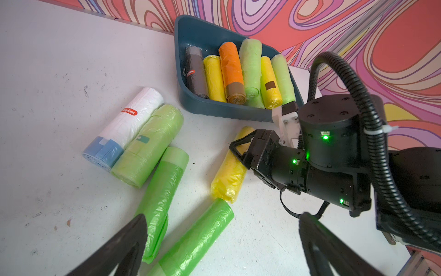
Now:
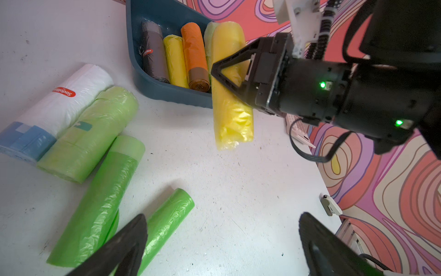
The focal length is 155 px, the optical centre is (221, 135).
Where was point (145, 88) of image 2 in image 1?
[188, 104]
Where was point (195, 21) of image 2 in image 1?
[231, 40]
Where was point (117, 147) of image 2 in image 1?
[167, 157]
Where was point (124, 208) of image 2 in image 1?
[171, 213]
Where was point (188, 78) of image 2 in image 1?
[226, 93]
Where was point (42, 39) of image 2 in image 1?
[114, 71]
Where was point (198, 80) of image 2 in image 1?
[235, 94]
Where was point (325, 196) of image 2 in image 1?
hidden
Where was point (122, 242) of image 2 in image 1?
on the gripper
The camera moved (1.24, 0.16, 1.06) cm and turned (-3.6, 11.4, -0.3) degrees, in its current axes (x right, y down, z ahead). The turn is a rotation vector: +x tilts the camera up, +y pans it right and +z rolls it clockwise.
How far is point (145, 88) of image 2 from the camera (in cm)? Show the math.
Match in image 1: (188, 104)
Lens distortion: small
Without the rotation = (188, 104) rotated by (3.6, -11.4, 0.3) degrees = (153, 91)
Shift in x = 153 - 145 = 8 px, too small to triangulate
Estimated depth ≈ 27.6 cm
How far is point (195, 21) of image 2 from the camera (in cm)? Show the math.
Match in image 1: (231, 40)
Lens distortion: small, but non-square pixels can throw off triangulation
Estimated depth ≈ 41.6 cm
